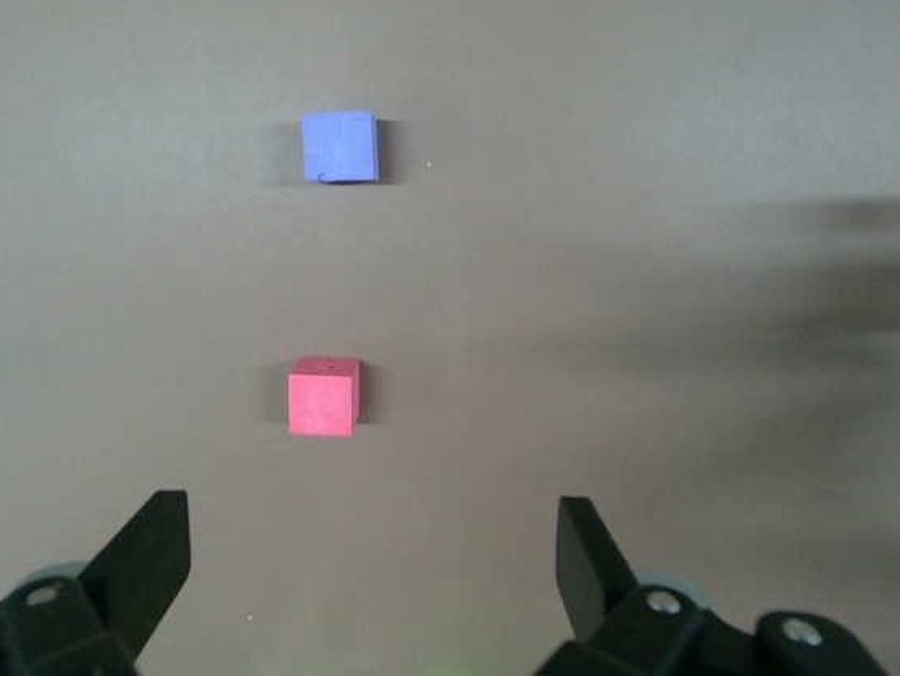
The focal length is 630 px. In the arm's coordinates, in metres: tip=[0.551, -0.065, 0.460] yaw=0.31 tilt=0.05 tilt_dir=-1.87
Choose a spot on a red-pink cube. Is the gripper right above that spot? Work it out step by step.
Red-pink cube: pixel (323, 384)
Spot straight below the gripper: (416, 298)
Error right in the image ≈ -0.087 m
Error up in the image ≈ -0.072 m
Image right, in the arm's axes = (cos(yaw), sin(yaw)) = (cos(0.31), sin(0.31)) = (0.952, 0.305)
Image up, in the arm's axes = (-sin(yaw), cos(yaw)) = (-0.305, 0.952)
Move = error right · image right + error up · image up = -0.087 · (0.952, 0.305) + (-0.072) · (-0.305, 0.952) = (-0.061, -0.095) m
Goal = tip + move = (0.551, -0.065) + (-0.061, -0.095) = (0.490, -0.160) m
Length of the move = √((-0.061)² + (-0.095)²) = 0.113 m
Lined up (within 0.02 m)? 0.113 ≥ 0.02, so no
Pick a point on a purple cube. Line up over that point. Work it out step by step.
Purple cube: pixel (341, 142)
Spot straight below the gripper: (416, 298)
Error right in the image ≈ -0.062 m
Error up in the image ≈ 0.147 m
Image right, in the arm's axes = (cos(yaw), sin(yaw)) = (cos(0.31), sin(0.31)) = (0.952, 0.305)
Image up, in the arm's axes = (-sin(yaw), cos(yaw)) = (-0.305, 0.952)
Move = error right · image right + error up · image up = -0.062 · (0.952, 0.305) + 0.147 · (-0.305, 0.952) = (-0.104, 0.121) m
Goal = tip + move = (0.551, -0.065) + (-0.104, 0.121) = (0.447, 0.056) m
Length of the move = √((-0.104)² + 0.121²) = 0.160 m
Lined up already (within 0.02 m)? 0.160 ≥ 0.02, so no
